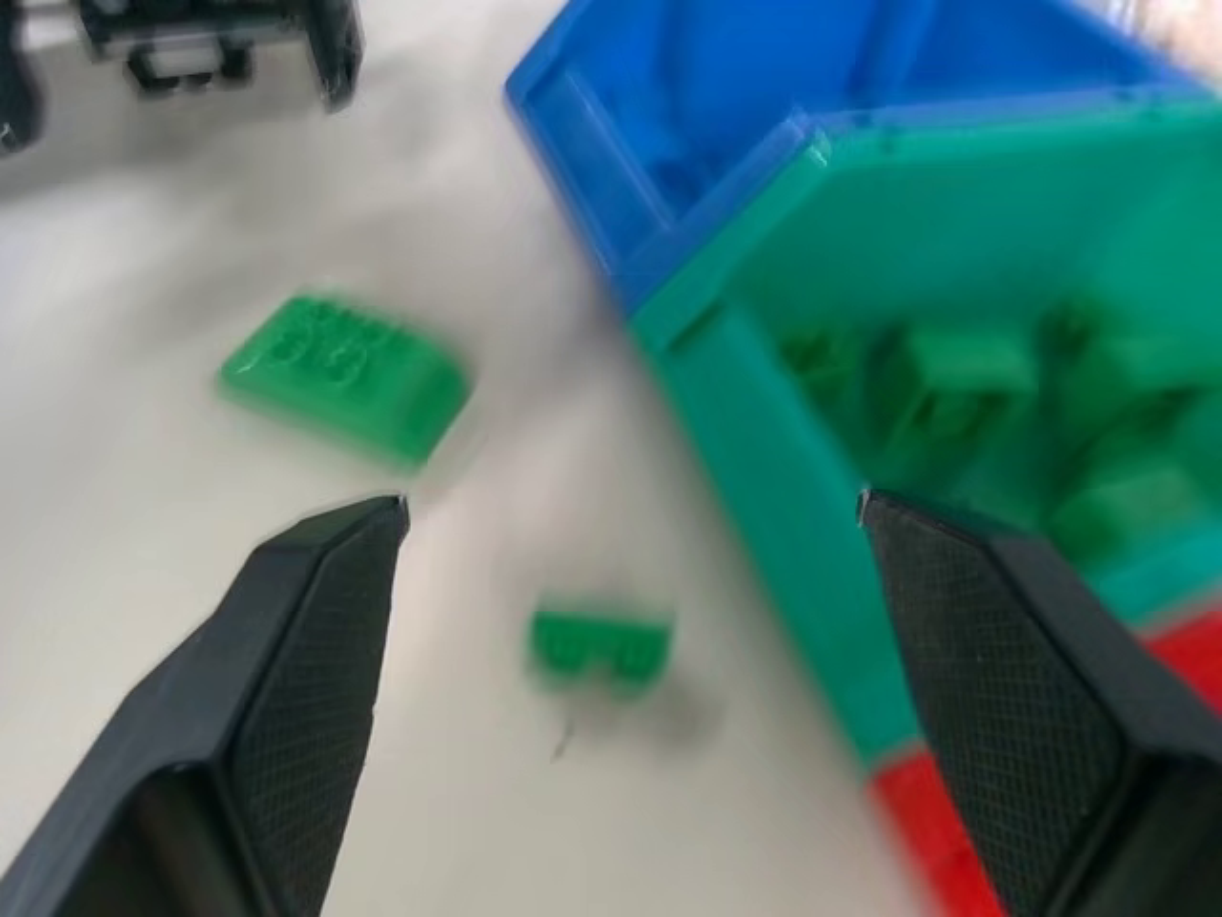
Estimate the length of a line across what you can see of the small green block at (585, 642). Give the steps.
Physical size ~ 3.2 cm
Edges: (532, 634), (667, 655)
Size in the image = sqrt((667 - 532)**2 + (655 - 634)**2) = 137 px
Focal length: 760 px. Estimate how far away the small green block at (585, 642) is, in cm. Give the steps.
Depth = focal length * physical size / size in the image = 760 * 3.2 / 137 = 17.8 cm
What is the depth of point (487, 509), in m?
0.212
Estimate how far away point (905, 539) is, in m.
0.091
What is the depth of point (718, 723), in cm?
18.0
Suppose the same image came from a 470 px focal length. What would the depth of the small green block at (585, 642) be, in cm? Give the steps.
Depth = focal length * physical size / size in the image = 470 * 3.2 / 137 = 11.0 cm
